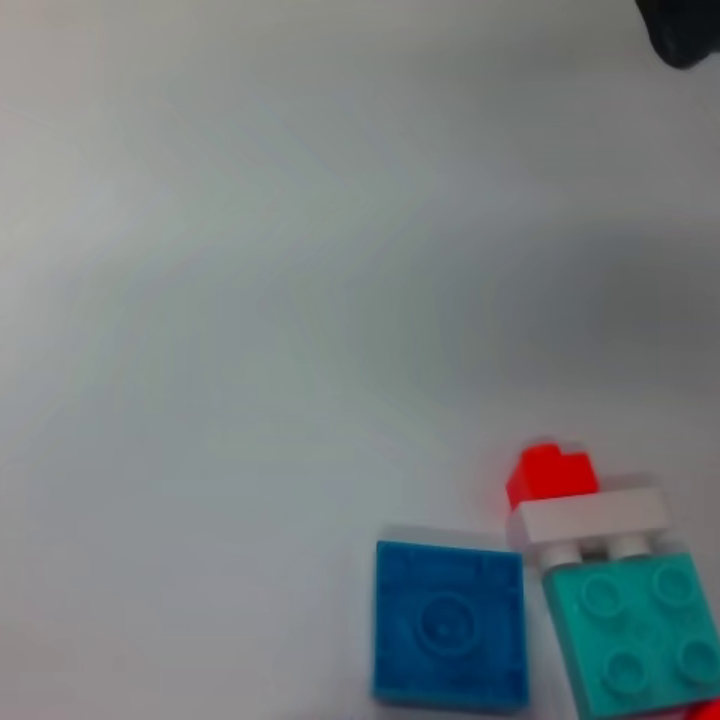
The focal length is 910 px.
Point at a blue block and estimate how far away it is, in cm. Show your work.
Location: (450, 623)
Endpoints: (374, 624), (524, 629)
Size in pixels = √((524 - 374)² + (629 - 624)²) = 150 px
Actual size ≈ 3.1 cm
Depth = focal length × actual size / size in pixels = 910 × 3.1 / 150 = 18.8 cm
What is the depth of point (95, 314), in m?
0.24
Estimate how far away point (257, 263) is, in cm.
25.2
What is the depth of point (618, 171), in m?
0.27
